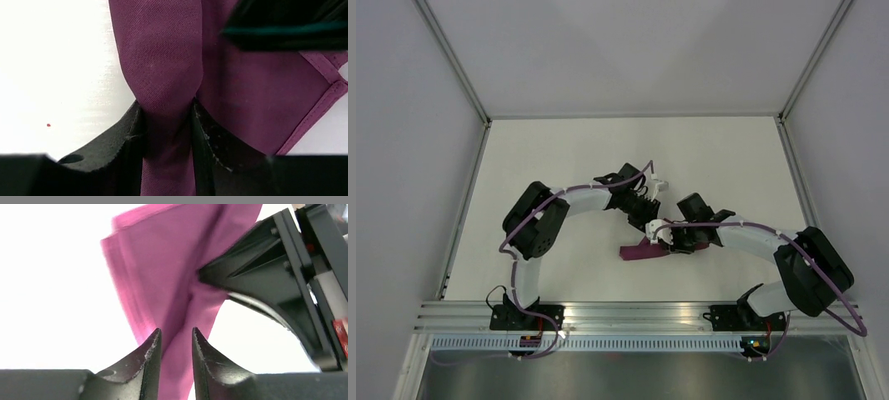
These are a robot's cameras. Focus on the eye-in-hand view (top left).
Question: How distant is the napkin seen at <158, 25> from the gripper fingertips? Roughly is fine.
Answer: 0.05 m

